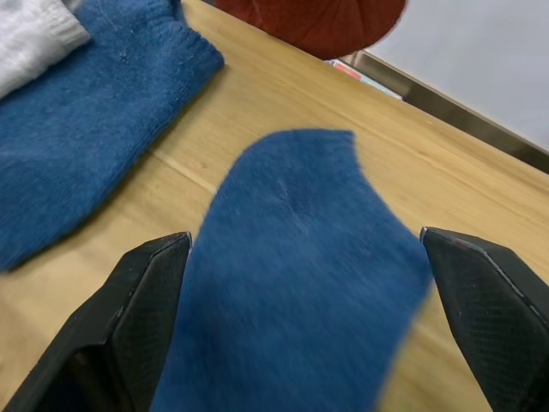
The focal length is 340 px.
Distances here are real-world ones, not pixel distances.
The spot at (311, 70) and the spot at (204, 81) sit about 7 cm from each other.
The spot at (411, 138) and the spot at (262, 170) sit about 10 cm from each other.
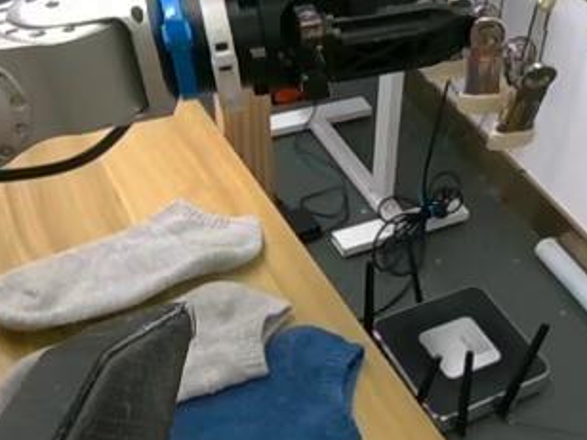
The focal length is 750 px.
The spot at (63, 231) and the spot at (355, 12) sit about 32 cm from each other.
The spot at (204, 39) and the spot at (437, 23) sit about 10 cm from each other.
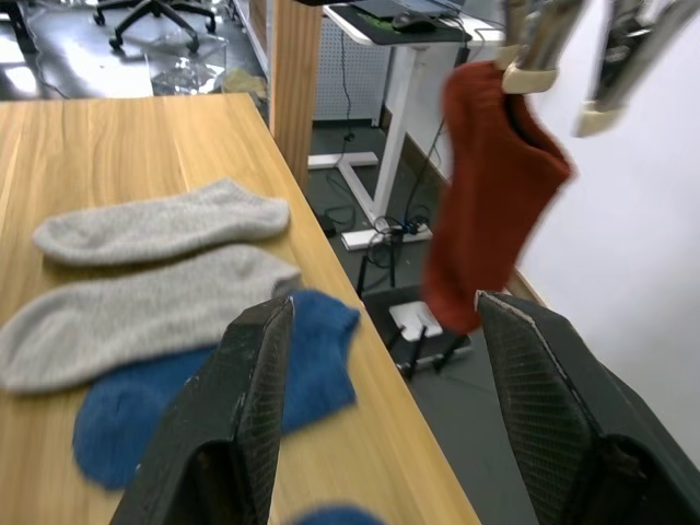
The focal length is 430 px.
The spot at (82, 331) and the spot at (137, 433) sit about 8 cm from each other.
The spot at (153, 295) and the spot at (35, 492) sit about 13 cm from each other.
